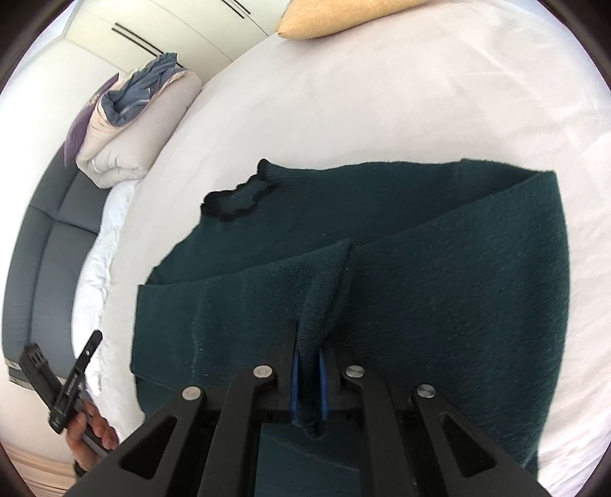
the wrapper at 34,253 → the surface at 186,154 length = Wrapper not found
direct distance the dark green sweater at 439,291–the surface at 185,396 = 12.0 cm
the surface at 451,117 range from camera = 12.9 cm
